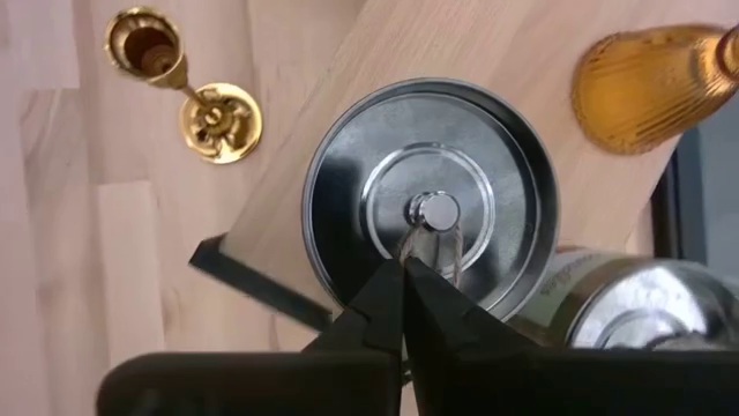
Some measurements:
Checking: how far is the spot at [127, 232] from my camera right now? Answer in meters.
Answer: 0.309 m
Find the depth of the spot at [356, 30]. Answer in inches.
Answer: 7.5 in
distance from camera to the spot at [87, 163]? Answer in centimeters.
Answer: 30.3 cm
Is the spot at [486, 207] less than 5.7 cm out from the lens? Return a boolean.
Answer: false
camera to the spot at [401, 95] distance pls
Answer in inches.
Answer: 5.0 in
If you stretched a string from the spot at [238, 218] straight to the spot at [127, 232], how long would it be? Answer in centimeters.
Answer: 18.6 cm
